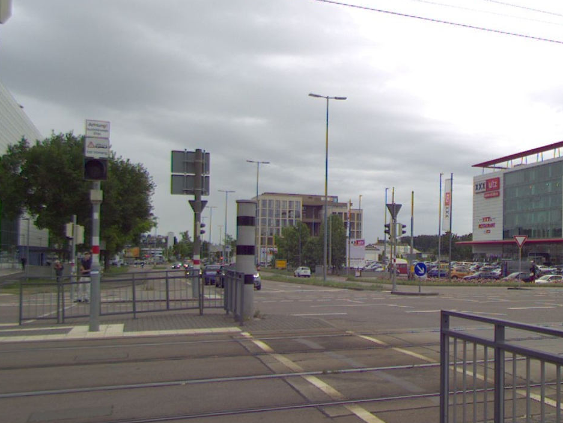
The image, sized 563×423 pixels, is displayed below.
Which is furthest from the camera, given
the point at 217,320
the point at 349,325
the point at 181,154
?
the point at 181,154

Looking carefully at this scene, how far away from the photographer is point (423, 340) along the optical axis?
8998 mm

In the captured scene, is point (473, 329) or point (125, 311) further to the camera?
point (125, 311)

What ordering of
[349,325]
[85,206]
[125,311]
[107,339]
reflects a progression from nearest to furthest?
[107,339], [349,325], [125,311], [85,206]

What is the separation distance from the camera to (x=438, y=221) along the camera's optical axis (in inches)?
2333

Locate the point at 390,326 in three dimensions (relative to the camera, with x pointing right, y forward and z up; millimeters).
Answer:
(2041, 10796, -2048)

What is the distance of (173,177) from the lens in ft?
88.7

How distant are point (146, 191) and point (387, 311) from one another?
126ft

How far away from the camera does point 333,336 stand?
9.46m

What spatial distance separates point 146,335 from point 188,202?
17.1 metres

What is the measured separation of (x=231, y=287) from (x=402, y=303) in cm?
578

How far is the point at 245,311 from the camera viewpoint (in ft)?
41.9

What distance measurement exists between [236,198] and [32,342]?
4945mm

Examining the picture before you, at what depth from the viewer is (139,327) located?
11.1m

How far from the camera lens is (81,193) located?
4409 centimetres

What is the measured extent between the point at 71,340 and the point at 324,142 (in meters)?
31.3

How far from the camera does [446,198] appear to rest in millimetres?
58855

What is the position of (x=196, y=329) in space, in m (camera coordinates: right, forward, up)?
(-1.48, 10.74, -2.01)

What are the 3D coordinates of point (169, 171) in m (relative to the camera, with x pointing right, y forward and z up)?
(-4.79, 26.97, 1.67)

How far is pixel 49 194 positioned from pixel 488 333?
4105 centimetres

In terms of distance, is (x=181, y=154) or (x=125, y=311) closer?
(x=125, y=311)

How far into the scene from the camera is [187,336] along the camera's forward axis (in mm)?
9845

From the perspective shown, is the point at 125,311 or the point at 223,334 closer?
the point at 223,334
